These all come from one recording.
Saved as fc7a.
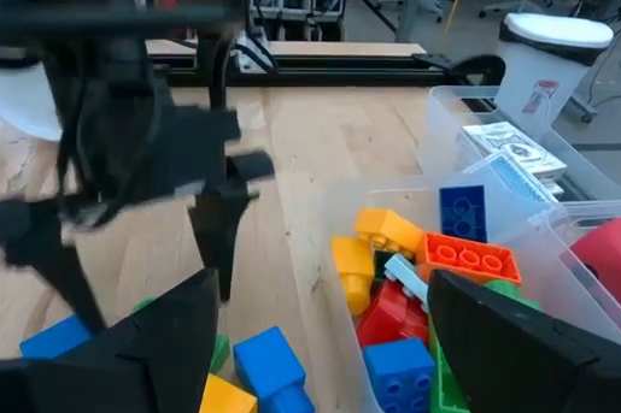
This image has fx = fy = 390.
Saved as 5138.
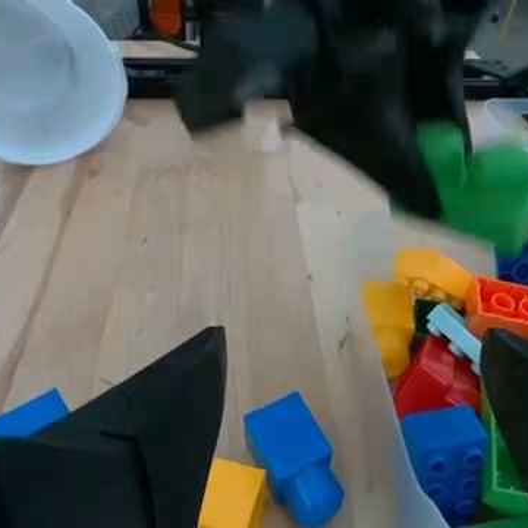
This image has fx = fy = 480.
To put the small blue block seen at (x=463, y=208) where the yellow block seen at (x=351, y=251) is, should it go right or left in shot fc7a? Left.
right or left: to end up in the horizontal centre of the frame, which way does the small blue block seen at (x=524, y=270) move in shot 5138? Left.
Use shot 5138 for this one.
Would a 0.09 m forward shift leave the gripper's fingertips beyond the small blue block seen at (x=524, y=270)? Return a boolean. False
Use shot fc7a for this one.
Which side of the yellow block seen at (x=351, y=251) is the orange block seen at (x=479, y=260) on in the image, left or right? Right.
